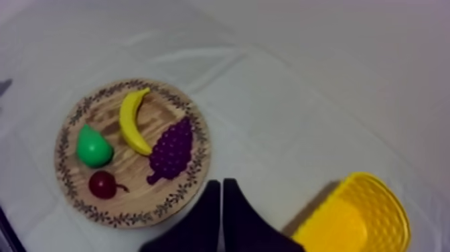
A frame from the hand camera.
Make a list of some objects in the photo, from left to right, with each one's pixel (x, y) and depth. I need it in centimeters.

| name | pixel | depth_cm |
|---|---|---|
| green toy pear | [92, 149] | 39.0 |
| red toy cherry | [102, 184] | 37.8 |
| yellow toy banana | [131, 102] | 46.4 |
| round wooden plate | [145, 204] | 40.2 |
| purple toy grapes | [171, 155] | 40.7 |
| yellow plastic basket | [362, 214] | 44.5 |

